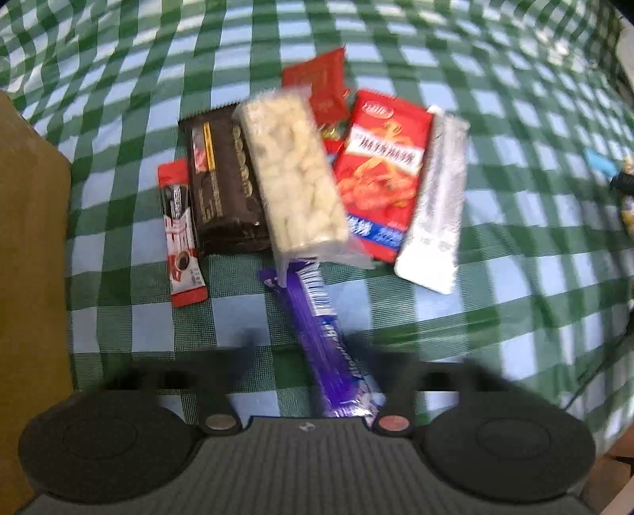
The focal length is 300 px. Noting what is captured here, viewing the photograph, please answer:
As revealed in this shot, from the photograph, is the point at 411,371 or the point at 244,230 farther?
the point at 244,230

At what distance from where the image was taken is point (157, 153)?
192mm

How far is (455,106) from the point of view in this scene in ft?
0.690

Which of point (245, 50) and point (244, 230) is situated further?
point (245, 50)

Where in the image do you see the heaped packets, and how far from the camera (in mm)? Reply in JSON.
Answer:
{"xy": [313, 174], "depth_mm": 151}

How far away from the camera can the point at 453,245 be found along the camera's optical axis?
0.561 feet

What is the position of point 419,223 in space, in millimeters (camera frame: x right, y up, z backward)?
(69, 26, -173)

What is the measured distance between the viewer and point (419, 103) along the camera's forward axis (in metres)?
0.208

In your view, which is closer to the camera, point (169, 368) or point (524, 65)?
point (169, 368)

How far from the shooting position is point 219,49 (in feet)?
0.723

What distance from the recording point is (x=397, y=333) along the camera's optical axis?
0.533ft

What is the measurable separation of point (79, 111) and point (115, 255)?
19.1 centimetres

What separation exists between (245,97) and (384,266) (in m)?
0.167

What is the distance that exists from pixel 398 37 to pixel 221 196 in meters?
0.256

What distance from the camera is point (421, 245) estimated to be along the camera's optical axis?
169 mm

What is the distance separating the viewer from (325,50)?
0.220 meters

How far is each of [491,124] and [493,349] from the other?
19.4cm

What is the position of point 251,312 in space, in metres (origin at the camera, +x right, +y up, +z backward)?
(-0.033, -0.027, -0.165)

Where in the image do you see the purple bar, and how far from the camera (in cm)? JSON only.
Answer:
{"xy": [323, 341], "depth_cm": 13.7}
